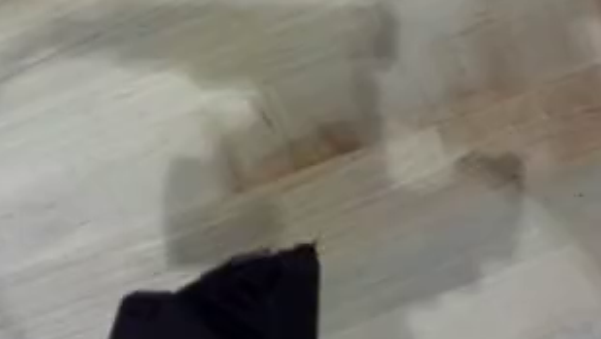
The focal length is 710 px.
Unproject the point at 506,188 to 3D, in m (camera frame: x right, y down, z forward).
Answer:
(0.115, 0.010, 0.390)

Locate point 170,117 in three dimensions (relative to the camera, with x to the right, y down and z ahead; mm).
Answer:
(-67, -26, 367)

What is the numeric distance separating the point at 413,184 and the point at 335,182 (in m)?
0.043

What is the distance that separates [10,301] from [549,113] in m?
0.304

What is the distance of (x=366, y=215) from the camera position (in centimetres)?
38.3

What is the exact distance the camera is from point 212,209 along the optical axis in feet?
1.223

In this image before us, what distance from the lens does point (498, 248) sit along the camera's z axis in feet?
1.289

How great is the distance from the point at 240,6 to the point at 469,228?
0.562 feet

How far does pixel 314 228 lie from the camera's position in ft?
1.246

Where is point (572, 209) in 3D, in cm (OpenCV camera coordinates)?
(15.4, 2.3, 39.6)

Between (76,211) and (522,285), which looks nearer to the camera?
(76,211)

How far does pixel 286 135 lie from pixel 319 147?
0.061 ft

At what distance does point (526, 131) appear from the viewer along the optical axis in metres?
0.389

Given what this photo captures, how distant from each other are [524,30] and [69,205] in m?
0.257

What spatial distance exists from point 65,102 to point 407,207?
0.186 m

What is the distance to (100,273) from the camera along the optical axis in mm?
369

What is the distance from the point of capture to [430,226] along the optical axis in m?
0.387

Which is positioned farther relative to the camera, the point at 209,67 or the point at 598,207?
the point at 598,207

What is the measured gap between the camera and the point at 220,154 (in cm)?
37.1

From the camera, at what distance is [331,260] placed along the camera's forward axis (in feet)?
1.252
